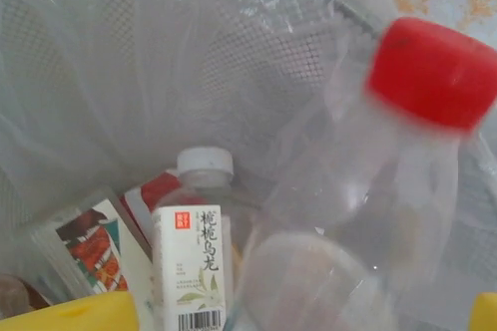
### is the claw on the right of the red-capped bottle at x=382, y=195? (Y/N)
N.

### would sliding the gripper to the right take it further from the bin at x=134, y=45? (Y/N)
Y.

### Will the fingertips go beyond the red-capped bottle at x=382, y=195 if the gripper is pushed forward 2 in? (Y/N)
N.

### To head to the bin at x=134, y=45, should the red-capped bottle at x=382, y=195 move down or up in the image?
Up.

